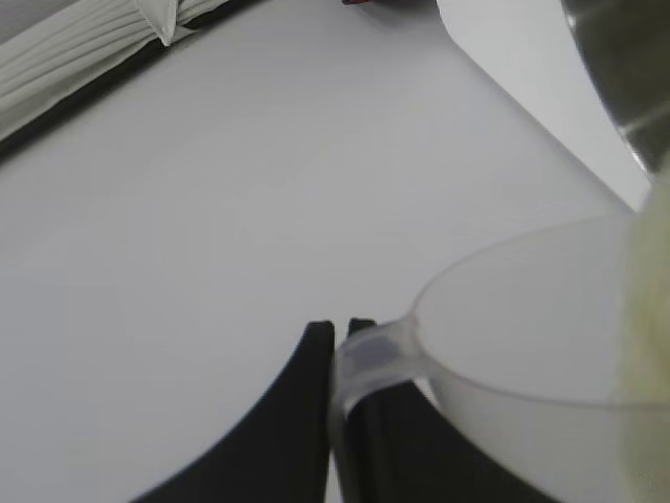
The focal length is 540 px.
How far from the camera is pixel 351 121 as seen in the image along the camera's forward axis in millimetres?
684

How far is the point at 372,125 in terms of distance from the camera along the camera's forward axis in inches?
26.30

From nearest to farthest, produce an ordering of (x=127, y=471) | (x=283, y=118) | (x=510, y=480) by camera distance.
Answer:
(x=510, y=480) < (x=127, y=471) < (x=283, y=118)

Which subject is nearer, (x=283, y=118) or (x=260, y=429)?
(x=260, y=429)

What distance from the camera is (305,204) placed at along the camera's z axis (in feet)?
2.052

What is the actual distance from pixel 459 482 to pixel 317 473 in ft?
0.056

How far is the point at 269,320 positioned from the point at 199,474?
1.608 feet

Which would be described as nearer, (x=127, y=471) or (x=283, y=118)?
(x=127, y=471)

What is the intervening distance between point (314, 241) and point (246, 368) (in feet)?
0.498

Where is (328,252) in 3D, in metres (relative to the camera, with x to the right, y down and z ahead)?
(-0.015, 0.015, 0.577)

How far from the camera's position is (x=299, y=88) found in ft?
2.471

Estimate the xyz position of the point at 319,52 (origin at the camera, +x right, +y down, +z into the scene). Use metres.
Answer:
(-0.032, -0.268, 0.788)

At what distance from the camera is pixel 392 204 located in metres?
0.587

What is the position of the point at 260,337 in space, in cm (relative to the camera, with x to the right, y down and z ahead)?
(-8.2, 10.0, 54.1)

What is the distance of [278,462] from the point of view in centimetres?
6.9

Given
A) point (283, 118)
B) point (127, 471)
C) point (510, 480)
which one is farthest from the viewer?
point (283, 118)

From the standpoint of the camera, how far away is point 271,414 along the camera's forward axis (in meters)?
0.083

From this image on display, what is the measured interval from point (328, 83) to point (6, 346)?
0.511 m

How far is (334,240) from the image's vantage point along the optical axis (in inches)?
22.95

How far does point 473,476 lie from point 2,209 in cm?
88.4

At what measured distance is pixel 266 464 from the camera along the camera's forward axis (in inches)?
2.67

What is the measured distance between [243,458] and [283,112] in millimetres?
695
